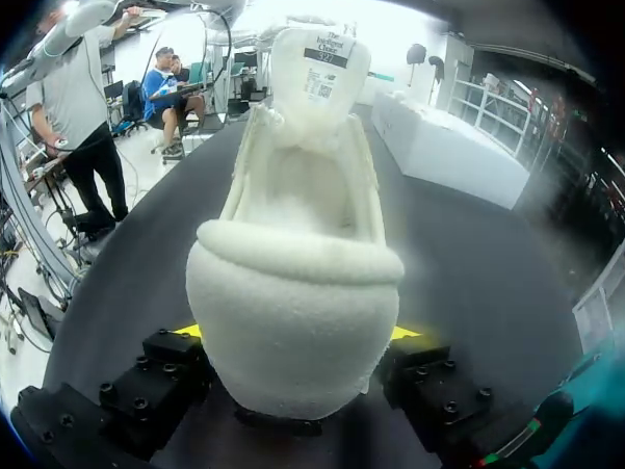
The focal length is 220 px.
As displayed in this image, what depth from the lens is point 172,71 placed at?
4.618 ft

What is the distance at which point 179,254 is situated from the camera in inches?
6.70

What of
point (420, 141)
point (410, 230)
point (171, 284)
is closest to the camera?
point (171, 284)

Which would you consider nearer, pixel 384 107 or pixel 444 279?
pixel 444 279

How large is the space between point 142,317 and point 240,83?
13.353 feet

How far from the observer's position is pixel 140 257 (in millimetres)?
160

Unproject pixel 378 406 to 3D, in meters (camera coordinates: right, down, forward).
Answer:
(0.043, 0.107, 0.102)

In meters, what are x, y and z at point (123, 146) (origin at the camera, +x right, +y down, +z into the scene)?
(-3.027, -1.471, 2.342)

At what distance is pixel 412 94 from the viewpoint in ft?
11.06

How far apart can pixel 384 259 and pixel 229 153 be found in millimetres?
337

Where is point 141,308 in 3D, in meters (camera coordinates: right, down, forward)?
(-0.132, 0.057, 0.126)

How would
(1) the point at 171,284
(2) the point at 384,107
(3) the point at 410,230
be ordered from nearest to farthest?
1. (1) the point at 171,284
2. (3) the point at 410,230
3. (2) the point at 384,107

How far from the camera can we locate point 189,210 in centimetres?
21.3

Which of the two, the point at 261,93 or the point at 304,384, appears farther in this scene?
the point at 261,93

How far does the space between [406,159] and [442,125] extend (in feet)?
0.28

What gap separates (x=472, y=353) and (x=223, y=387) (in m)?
0.19

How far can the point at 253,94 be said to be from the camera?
261.3cm

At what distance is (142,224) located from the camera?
192 millimetres

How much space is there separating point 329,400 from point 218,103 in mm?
2281

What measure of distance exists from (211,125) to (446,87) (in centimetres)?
437.1

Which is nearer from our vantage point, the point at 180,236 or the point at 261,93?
the point at 180,236

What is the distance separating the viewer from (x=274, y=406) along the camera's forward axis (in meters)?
0.07

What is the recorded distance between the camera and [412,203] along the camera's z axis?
268 mm
